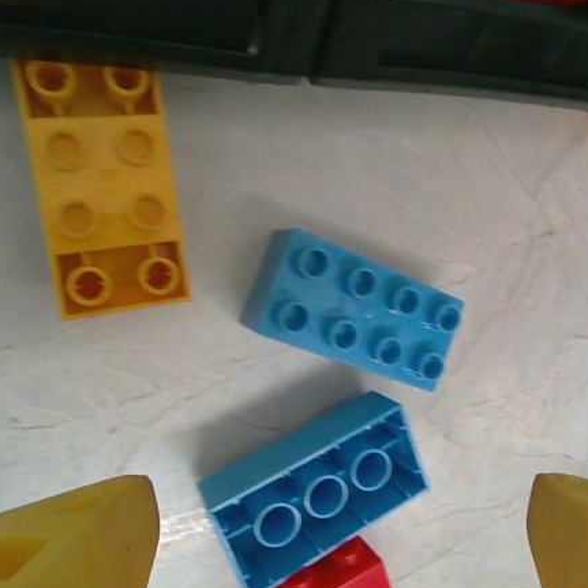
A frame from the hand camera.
**Question:** Is less or more of the yellow lego at (x=94, y=123) found on the photo's right half than on its left half?
**Answer:** less

**Question:** Pushing the yellow lego at (x=94, y=123) leftward: does that bring it nearer the image centre?
**Answer:** no

**Question:** Which is safer from a crop that removes the top part of the photo, the yellow lego at (x=94, y=123) or the long blue lego at (x=325, y=300)?
**Answer:** the long blue lego

